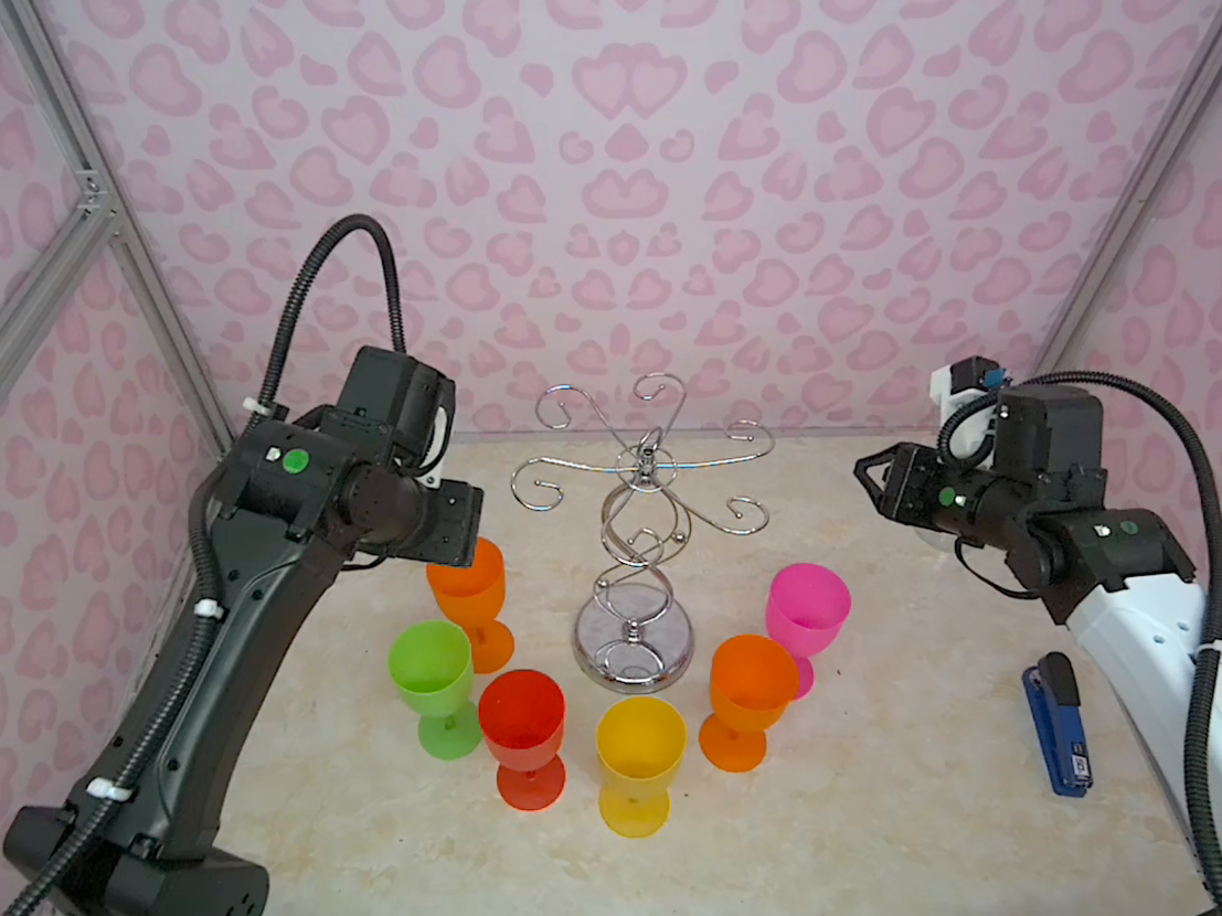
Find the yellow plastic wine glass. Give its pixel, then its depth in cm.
(641, 741), 81.4 cm
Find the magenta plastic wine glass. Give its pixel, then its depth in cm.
(807, 606), 89.7 cm
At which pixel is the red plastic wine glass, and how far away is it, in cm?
(528, 715), 79.5 cm
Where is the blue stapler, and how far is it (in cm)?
(1053, 685), 92.0 cm
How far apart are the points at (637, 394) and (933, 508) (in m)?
0.30
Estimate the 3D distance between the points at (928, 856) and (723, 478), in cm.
53.6
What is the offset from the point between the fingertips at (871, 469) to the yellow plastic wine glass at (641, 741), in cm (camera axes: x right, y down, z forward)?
-21.6, 26.6, 2.9
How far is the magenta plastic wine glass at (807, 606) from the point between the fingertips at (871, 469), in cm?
18.5
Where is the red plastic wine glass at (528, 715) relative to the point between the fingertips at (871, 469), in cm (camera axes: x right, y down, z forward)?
-32.7, 23.6, 1.0
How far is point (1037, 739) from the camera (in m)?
0.93
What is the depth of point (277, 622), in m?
0.46
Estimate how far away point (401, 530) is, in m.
0.58
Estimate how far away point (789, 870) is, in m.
0.84
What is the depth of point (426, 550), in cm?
64.5
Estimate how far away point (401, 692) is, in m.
0.80
